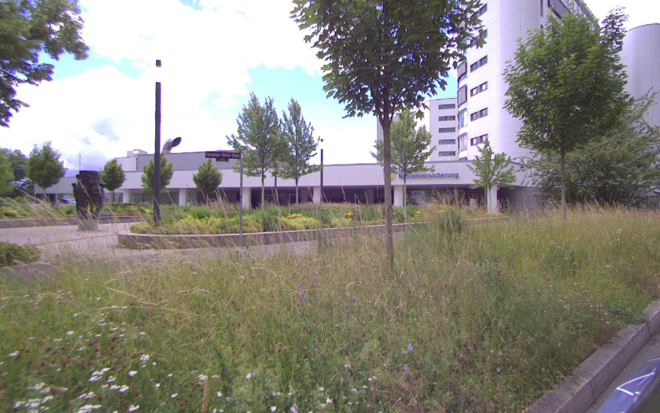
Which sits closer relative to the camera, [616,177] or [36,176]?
[616,177]

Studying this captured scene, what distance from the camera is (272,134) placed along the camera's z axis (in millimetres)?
18824

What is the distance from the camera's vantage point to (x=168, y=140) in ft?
212

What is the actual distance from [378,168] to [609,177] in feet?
89.4

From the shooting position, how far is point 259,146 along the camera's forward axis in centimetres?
2027

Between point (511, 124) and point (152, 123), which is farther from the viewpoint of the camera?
point (511, 124)

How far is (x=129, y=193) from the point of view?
55529 mm

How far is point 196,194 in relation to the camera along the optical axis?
182 feet

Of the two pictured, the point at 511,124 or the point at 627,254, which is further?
the point at 511,124

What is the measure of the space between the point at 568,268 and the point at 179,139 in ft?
222

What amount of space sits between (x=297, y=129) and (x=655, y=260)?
18.5m

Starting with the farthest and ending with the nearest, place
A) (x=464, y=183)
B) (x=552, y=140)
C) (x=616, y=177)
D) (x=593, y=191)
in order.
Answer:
1. (x=464, y=183)
2. (x=593, y=191)
3. (x=616, y=177)
4. (x=552, y=140)

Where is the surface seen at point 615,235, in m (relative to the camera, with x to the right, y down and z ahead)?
(5.64, 0.55, 7.74)

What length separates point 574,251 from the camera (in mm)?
6939

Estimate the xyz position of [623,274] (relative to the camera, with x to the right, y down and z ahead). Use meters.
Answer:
(4.83, 1.07, 6.47)

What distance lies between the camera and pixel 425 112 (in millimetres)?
5829

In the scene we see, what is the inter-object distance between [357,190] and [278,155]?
37.7 meters

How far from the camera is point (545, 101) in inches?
456

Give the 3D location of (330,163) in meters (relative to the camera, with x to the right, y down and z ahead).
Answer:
(0.06, -4.93, 45.18)

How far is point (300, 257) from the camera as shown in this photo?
8.58m

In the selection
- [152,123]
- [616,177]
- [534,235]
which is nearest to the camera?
[534,235]

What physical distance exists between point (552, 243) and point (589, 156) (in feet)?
46.2

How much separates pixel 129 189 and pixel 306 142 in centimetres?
4232
